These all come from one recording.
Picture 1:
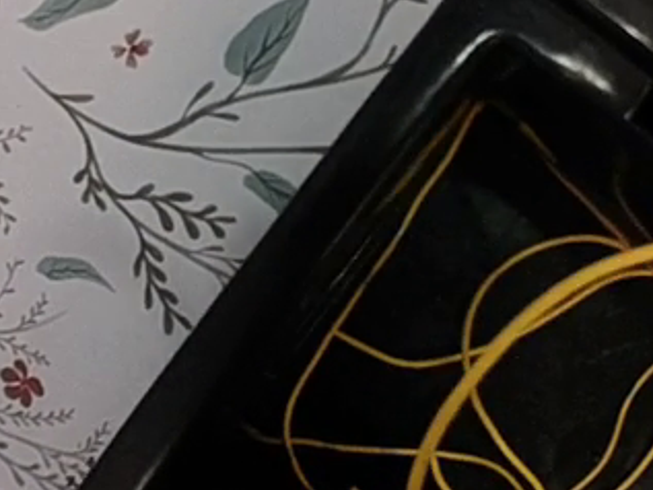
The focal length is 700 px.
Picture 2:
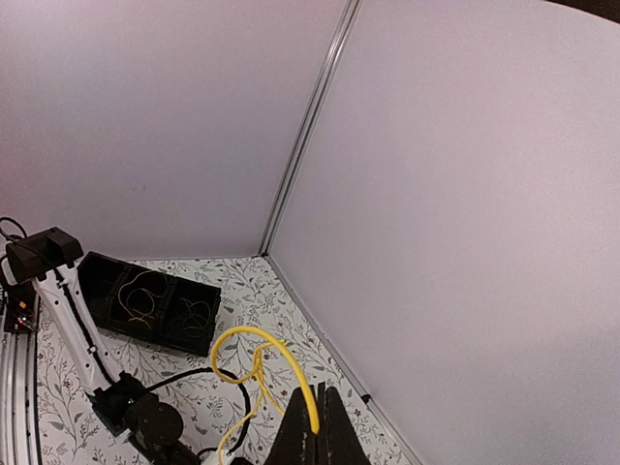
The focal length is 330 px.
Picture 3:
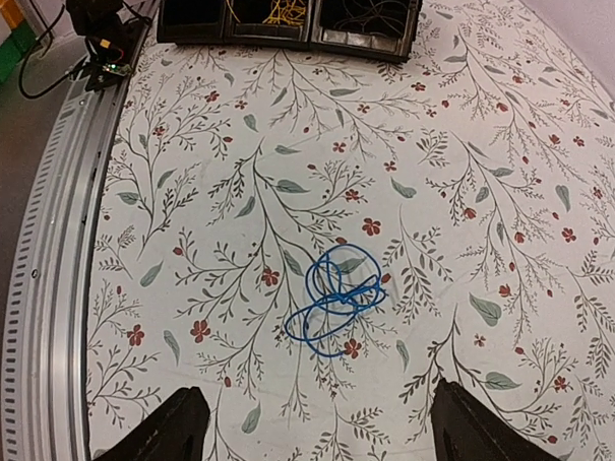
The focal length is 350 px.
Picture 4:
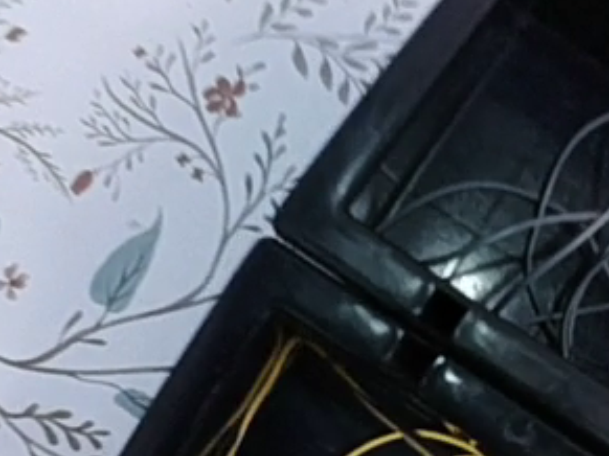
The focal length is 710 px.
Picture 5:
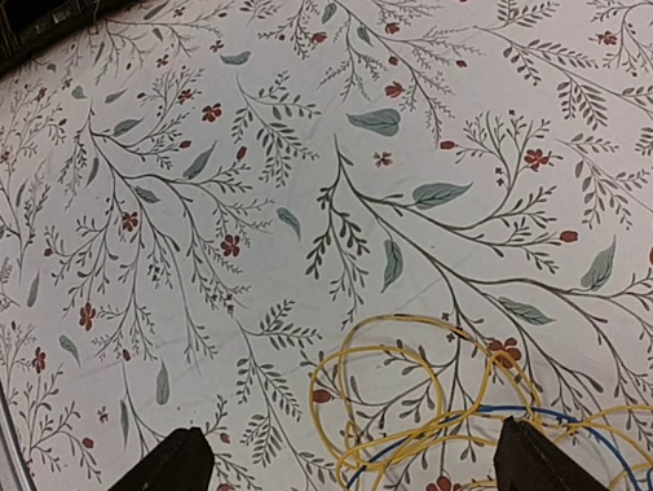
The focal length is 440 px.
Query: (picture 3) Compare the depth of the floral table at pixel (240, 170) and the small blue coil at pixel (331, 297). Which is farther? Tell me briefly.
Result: The floral table, by depth.
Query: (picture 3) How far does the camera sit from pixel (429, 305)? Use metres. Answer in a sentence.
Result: It's roughly 0.260m from the lens.
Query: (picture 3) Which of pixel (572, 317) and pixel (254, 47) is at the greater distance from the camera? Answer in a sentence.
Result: The more distant is pixel (254, 47).
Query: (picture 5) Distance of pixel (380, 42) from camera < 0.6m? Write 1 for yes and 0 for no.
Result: 1
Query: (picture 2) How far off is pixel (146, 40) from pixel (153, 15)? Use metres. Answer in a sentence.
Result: That's roughly 0.060m.
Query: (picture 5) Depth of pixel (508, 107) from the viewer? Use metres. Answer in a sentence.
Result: It's 0.234m away.
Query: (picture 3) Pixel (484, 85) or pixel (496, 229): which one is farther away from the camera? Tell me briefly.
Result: Pixel (484, 85), I'd say.
